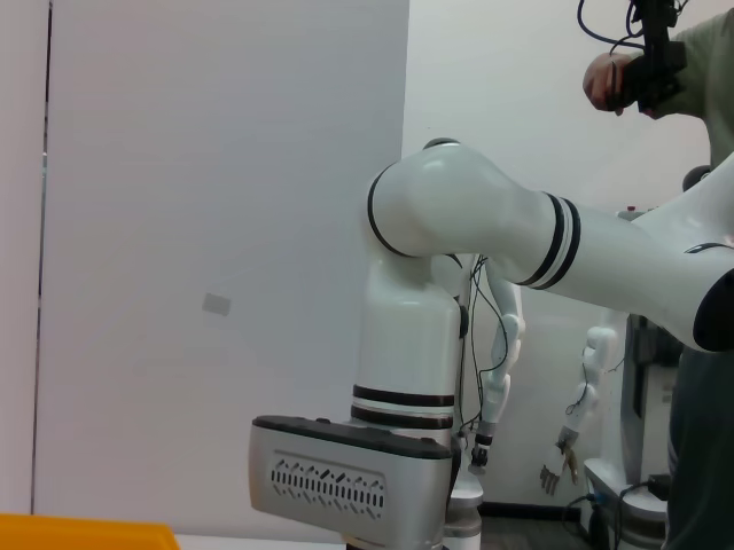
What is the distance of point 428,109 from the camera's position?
281.9cm

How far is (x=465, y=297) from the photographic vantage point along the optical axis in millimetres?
2544

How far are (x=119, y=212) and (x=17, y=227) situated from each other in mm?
105

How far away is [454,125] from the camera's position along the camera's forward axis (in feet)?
9.28

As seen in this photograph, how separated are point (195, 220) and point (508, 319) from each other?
177.5 centimetres

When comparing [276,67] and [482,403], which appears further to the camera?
[482,403]

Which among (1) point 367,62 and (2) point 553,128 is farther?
(2) point 553,128

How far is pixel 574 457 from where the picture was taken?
2664mm

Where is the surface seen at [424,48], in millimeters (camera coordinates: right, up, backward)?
(261, 917, -2799)

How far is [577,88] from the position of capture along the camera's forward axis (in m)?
2.83

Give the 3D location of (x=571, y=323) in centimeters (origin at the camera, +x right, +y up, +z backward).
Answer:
(89.2, -19.1, -295.2)

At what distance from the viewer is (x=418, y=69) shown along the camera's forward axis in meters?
2.80

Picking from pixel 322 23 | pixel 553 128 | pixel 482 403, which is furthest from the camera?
pixel 553 128

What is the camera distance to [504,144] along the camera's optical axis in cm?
284.2

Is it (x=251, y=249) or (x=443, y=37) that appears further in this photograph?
(x=443, y=37)

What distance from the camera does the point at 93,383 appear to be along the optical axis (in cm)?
81.3

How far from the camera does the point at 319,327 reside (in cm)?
81.7

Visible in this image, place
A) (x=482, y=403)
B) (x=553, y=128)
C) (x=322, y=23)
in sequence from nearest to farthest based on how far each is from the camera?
(x=322, y=23), (x=482, y=403), (x=553, y=128)

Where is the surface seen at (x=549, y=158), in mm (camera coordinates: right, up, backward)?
(772, 487, -2847)

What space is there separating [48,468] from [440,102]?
231.0 centimetres

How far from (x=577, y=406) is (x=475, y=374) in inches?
19.29

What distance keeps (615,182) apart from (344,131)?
231.5 centimetres

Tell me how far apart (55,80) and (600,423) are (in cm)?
268.0
